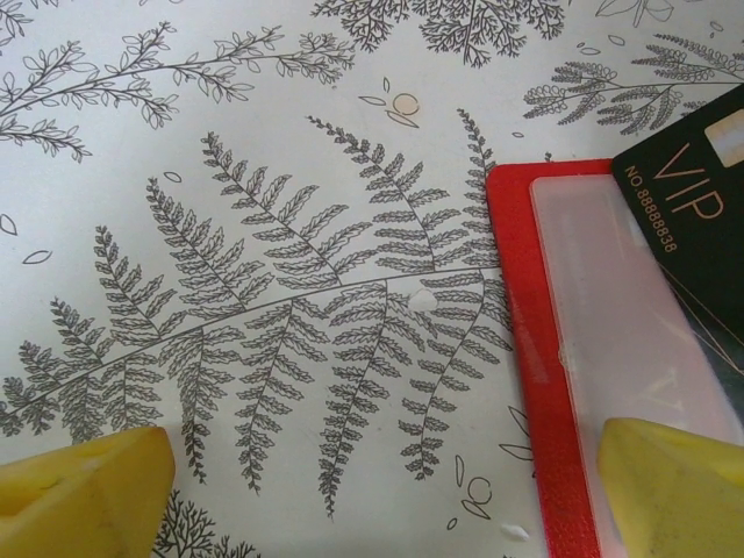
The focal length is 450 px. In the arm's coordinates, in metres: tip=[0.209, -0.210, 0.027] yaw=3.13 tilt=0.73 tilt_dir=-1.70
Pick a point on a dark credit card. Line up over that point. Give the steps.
Dark credit card: at (680, 179)
Spot straight below the gripper: (378, 440)
Offset right in the picture: about 0.075 m
Offset up in the picture: about 0.061 m
Picture right, in the arm's axes = (cos(yaw), sin(yaw)) = (cos(3.13), sin(3.13)) = (-1.000, 0.012)
Picture up, in the arm's axes = (-sin(yaw), cos(yaw)) = (-0.012, -1.000)
Move = offset right * picture right + offset up * picture up = 0.075 * (-1.000, 0.012) + 0.061 * (-0.012, -1.000) = (-0.076, -0.060) m
Goal = tip + move = (0.209, -0.210) + (-0.076, -0.060) = (0.133, -0.270) m
Distance to move = sqrt((-0.076)^2 + (-0.060)^2) = 0.097 m
Lined up already (within 0.02 m)? 0.097 >= 0.02, so no
